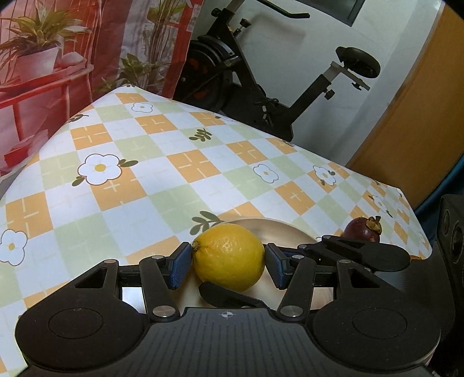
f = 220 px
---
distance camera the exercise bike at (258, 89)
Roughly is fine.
around 877 mm

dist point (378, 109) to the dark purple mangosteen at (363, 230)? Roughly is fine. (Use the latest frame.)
around 1098 mm

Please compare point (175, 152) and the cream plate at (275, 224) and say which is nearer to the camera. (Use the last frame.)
the cream plate at (275, 224)

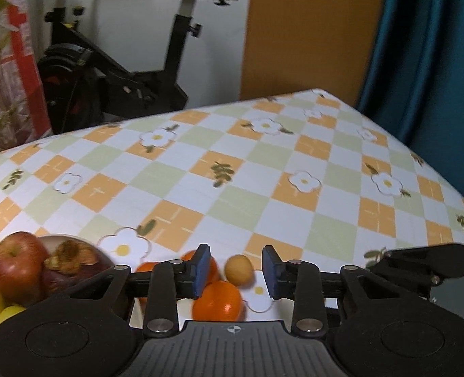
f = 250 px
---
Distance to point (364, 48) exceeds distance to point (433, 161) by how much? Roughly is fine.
around 82 mm

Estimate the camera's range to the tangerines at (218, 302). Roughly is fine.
around 169 mm

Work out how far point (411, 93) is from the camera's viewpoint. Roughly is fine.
around 461 mm

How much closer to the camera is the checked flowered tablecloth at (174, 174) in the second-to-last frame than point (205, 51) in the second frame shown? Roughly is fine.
811 mm

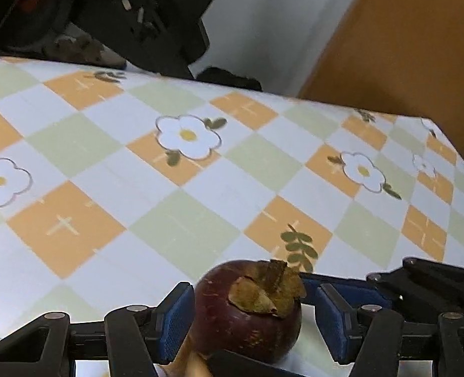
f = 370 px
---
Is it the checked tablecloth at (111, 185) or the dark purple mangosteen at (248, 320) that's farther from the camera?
the checked tablecloth

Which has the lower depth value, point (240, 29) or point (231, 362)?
point (231, 362)

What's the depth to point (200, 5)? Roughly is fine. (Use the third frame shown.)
around 818 mm

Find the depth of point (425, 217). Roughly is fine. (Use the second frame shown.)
around 282 mm

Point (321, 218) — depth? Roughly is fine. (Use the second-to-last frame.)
around 276 mm

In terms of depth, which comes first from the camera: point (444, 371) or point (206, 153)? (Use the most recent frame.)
point (444, 371)

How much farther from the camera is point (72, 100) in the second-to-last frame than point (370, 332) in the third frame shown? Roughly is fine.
855 mm

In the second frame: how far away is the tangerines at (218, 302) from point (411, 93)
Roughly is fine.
around 610 mm

